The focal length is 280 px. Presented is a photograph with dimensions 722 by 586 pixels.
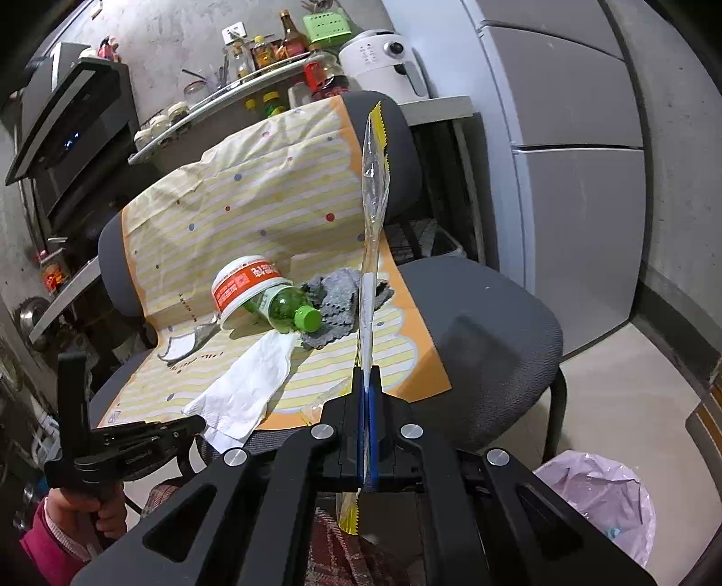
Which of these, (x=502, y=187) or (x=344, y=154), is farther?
(x=502, y=187)

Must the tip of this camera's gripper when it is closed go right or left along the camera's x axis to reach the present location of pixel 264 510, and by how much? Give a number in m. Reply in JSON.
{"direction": "left", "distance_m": 0.023}

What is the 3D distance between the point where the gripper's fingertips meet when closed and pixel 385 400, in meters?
0.031

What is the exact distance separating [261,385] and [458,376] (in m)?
0.199

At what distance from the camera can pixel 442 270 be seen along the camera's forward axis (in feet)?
1.319

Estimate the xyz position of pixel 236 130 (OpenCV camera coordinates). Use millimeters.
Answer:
(-448, -624, 761)

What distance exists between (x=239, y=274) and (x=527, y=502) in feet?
1.401

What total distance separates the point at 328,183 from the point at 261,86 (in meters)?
0.613

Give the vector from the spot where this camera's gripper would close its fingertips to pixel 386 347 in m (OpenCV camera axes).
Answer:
(0.023, 0.006, 0.167)

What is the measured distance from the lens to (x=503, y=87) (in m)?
0.343

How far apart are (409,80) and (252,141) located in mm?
450

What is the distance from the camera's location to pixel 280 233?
1.542ft

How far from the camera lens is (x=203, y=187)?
0.435 meters

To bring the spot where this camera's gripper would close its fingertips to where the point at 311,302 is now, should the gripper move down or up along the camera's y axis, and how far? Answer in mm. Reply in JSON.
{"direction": "up", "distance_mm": 43}

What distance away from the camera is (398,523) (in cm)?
47.9

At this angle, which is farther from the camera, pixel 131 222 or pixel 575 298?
pixel 575 298

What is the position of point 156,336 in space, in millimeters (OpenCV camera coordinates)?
(-522, 73, 559)

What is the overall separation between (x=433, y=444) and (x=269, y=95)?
3.352 ft

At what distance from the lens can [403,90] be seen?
1.848 feet

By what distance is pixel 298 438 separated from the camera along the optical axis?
75mm

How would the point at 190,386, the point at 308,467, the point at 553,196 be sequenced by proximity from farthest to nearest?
the point at 553,196
the point at 190,386
the point at 308,467

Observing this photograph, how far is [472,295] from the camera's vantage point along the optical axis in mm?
318

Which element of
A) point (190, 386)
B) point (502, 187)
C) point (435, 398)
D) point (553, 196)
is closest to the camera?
point (435, 398)

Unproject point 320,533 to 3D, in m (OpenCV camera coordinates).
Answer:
(-0.037, 0.194, 0.179)

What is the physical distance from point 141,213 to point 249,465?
26.86 inches

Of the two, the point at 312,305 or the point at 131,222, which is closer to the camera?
the point at 312,305

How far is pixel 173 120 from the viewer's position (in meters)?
0.638
